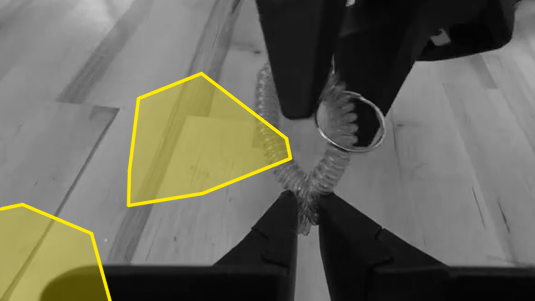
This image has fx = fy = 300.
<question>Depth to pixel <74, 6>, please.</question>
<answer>10.6 inches.</answer>
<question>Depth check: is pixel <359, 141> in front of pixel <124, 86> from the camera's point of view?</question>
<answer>Yes.</answer>
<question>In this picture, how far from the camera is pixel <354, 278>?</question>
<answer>2.7 inches.</answer>
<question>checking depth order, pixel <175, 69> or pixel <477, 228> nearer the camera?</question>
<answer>Pixel <477, 228>.</answer>
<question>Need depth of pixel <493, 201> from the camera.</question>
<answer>6.3 inches.</answer>
